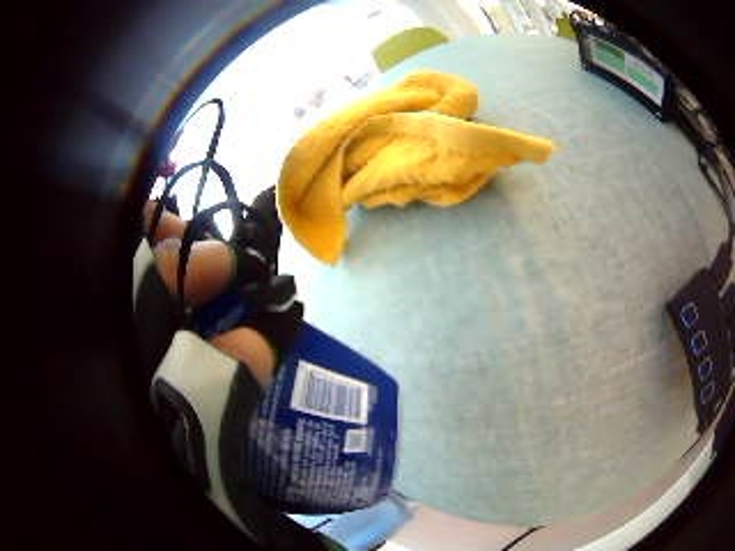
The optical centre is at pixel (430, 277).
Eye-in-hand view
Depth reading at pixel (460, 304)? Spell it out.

thirteen centimetres

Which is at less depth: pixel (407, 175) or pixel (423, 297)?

pixel (407, 175)

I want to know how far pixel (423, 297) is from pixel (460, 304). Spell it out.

three centimetres

